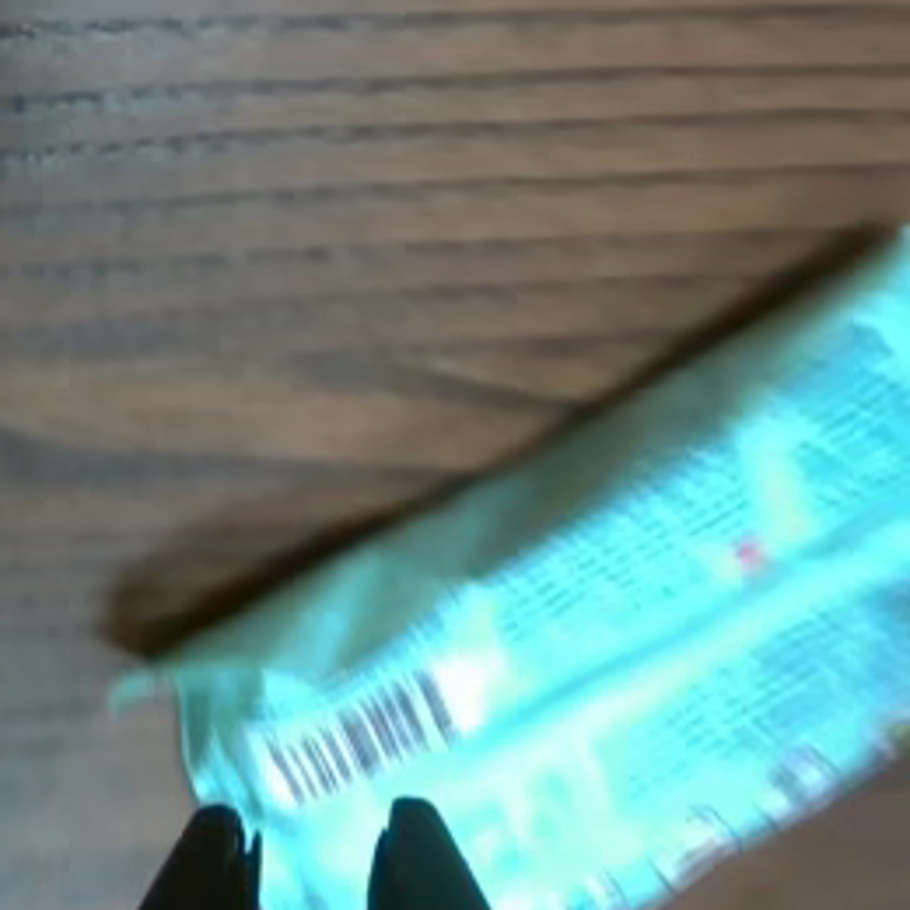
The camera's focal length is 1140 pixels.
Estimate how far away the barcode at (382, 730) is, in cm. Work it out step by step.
Actual size ~ 2.4 cm
Opposite edges: (275, 774), (447, 705)
Apparent size = sqrt((447 - 275)**2 + (774 - 705)**2) = 185 px
Distance from the camera = focal length * actual size / apparent size = 1140 * 2.4 / 185 = 14.8 cm
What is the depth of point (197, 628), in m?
0.154
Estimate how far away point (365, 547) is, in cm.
15.8
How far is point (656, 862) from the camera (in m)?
0.168
